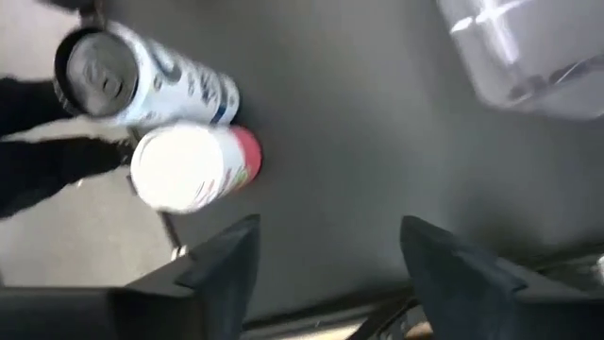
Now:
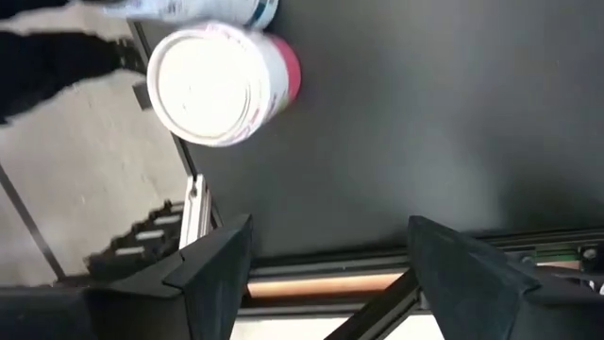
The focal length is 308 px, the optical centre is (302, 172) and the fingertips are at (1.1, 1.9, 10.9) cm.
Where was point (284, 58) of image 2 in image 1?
[241, 142]
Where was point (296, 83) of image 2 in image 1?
[256, 161]
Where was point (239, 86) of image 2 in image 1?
[200, 166]
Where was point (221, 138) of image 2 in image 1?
[187, 204]
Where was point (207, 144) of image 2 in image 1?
[178, 212]
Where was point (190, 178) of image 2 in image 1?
[175, 249]
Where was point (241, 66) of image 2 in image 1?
[200, 150]
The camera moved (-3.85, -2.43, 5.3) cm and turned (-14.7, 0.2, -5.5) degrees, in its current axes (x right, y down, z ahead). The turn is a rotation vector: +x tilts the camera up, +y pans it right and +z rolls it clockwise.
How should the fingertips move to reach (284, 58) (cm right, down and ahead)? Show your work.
Match in image 1: (241, 142)
Lens distortion: small
Without the rotation = (241, 142) rotated by (14.7, -0.2, 5.5) degrees = (243, 52)
Shift in x = 243 − 284 = -41 px
Pixels from centre = 243 − 302 = -59 px
Depth = (focal length × move right − pixels from centre × move ahead) ÷ shift = (308 × (-3.85) − (-59) × 5.3) ÷ (-41) = (-1185.8 − (-312.7)) ÷ (-41) = -873.1 ÷ (-41) = 21.3 cm
Right of the camera = (x − centre x) × depth ÷ focal length = (284 − 302) × 21.3 ÷ 308 = -1.2 cm
Down from the camera = (y − centre y) × depth ÷ focal length = (58 − 172) × 21.3 ÷ 308 = -7.9 cm
Offset = (right, down, depth) − fingertips = (-1.2, -7.9, 21.3) − (1.1, 1.9, 10.9) = (-2.3, -9.8, 10.4) cm
Between the fingers? no
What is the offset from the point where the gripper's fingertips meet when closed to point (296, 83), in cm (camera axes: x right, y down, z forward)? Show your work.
Match in image 1: (256, 161)
Lens distortion: small
Without the rotation = (256, 161) rotated by (14.7, -0.2, 5.5) degrees = (258, 75)
Shift in x = 258 − 296 = -38 px
Pixels from centre = 258 − 302 = -44 px
Depth = (focal length × move right − pixels from centre × move ahead) ÷ shift = (308 × (-3.85) − (-44) × 5.3) ÷ (-38) = (-1185.8 − (-233.2)) ÷ (-38) = -952.6 ÷ (-38) = 25.1 cm
Right of the camera = (x − centre x) × depth ÷ focal length = (296 − 302) × 25.1 ÷ 308 = -0.5 cm
Down from the camera = (y − centre y) × depth ÷ focal length = (83 − 172) × 25.1 ÷ 308 = -7.3 cm
Offset = (right, down, depth) − fingertips = (-0.5, -7.3, 25.1) − (1.1, 1.9, 10.9) = (-1.6, -9.2, 14.2) cm
Between the fingers? no
